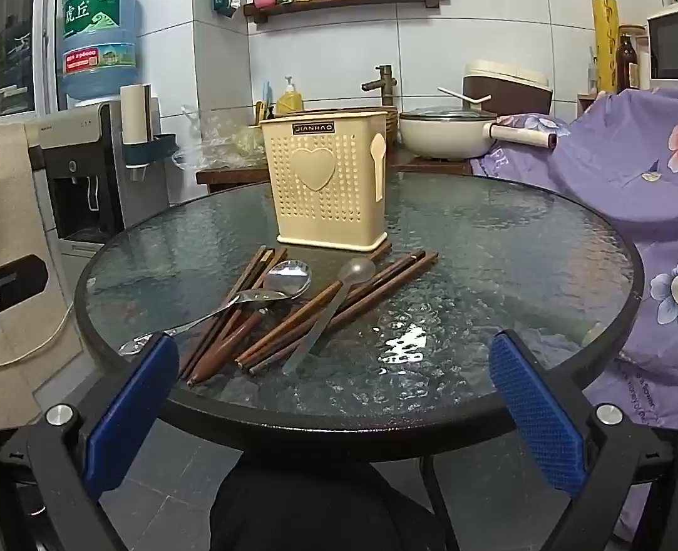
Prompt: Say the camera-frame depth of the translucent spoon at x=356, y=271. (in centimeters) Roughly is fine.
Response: 37 centimeters.

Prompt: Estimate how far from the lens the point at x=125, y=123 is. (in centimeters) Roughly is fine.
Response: 89 centimeters.

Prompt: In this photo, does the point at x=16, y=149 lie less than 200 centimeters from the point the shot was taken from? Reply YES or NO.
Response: YES.

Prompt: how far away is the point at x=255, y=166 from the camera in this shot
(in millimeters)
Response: 1072 millimeters.

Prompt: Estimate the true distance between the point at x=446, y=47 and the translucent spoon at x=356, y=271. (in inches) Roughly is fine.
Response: 48 inches.

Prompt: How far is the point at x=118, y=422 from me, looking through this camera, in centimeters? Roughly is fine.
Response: 7 centimeters.

